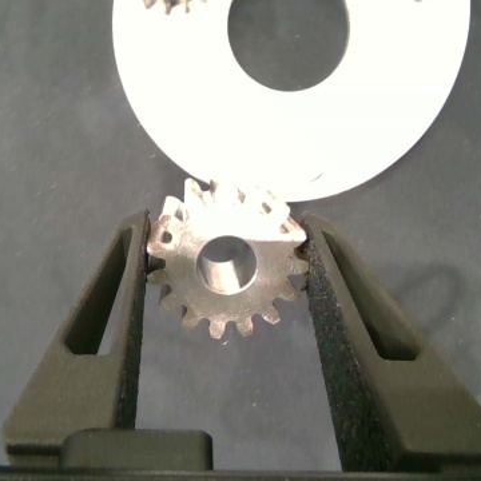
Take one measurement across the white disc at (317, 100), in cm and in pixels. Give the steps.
True span ≈ 12.6 cm
Edge pixels: (130, 100), (444, 100)
Span in the image = 444 − 130 = 314 px
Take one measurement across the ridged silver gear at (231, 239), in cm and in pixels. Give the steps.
True span ≈ 3.9 cm
Edge pixels: (210, 332), (243, 188)
Span in the image = √((243 − 210)² + (332 − 188)²) = 148 px
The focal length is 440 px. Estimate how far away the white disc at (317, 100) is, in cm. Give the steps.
Depth = focal length × true span / span in the image = 440 × 12.6 / 314 = 17.7 cm
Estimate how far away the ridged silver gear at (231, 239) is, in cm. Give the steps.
Depth = focal length × true span / span in the image = 440 × 3.9 / 148 = 11.6 cm
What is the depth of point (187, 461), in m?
0.059
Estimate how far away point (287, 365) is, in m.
0.202
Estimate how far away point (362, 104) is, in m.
0.175
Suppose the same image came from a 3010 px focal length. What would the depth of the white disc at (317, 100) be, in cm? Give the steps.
Depth = focal length × true span / span in the image = 3010 × 12.6 / 314 = 120.8 cm
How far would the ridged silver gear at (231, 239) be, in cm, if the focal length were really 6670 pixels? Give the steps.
Depth = focal length × true span / span in the image = 6670 × 3.9 / 148 = 175.8 cm
